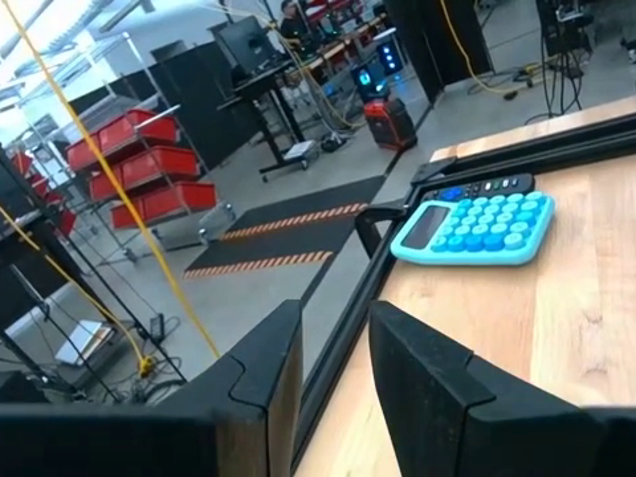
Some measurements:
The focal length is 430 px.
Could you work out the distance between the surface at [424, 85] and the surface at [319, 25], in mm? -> 1550 mm.
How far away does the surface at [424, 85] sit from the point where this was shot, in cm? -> 377 cm.
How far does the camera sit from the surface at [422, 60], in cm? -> 370 cm.
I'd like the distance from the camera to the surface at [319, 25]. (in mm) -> 4604 mm.
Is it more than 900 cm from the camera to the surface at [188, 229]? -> Nope.
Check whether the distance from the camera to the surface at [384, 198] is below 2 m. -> Nope.
